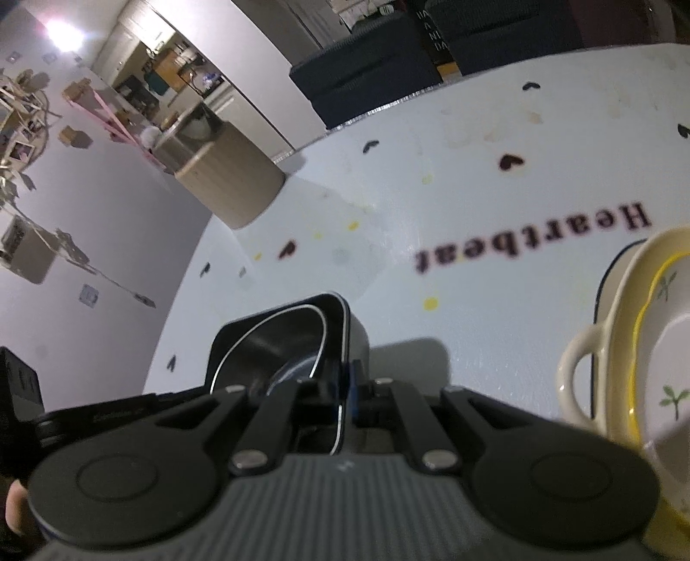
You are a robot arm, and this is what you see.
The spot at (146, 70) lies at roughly 213.2 cm from the camera.
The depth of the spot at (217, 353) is 21.1 cm.
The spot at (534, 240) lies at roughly 25.2 cm from the camera.
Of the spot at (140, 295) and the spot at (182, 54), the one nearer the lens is the spot at (140, 295).
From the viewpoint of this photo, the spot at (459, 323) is 26.0 cm away.
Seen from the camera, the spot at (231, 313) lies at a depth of 46.9 cm.
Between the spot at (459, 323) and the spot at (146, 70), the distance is 357.1 cm.
